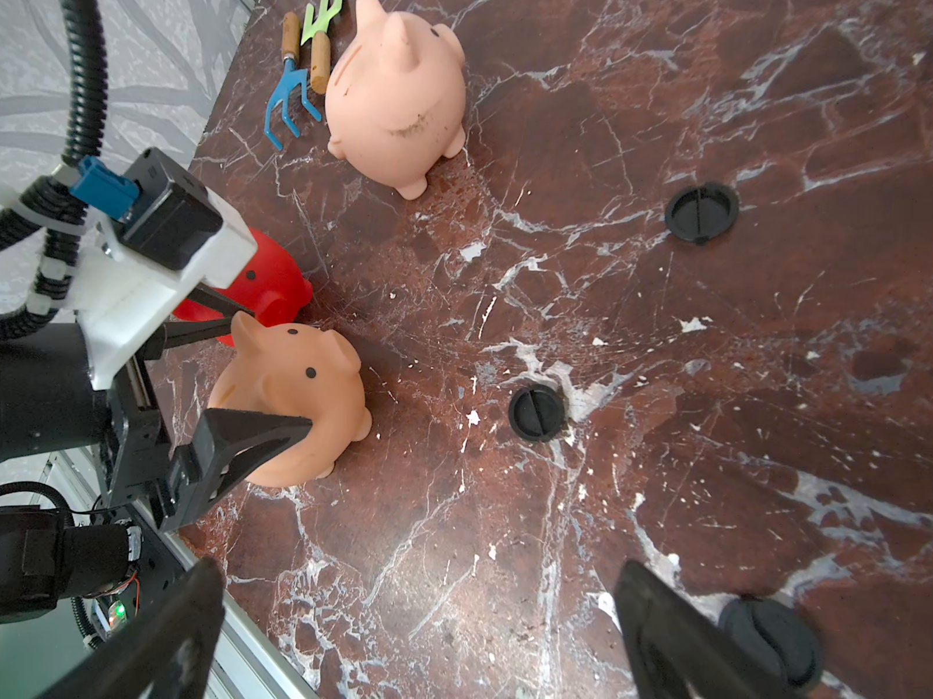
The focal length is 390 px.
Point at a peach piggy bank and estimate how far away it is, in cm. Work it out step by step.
Location: (395, 91)
Endpoints: (330, 78), (460, 122)
Apparent span = sqrt((460 - 330)^2 + (122 - 78)^2) = 137 px
Actual span: about 10.3 cm
Depth = focal length * actual span / apparent span = 390 * 10.3 / 137 = 29.3 cm
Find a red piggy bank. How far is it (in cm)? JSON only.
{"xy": [270, 287], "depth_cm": 33.9}
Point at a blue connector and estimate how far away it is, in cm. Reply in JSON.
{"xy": [111, 193], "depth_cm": 14.6}
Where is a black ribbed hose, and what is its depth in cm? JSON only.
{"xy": [49, 205], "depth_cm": 14.0}
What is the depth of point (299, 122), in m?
0.495
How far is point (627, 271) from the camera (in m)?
0.254
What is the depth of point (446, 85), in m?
0.294
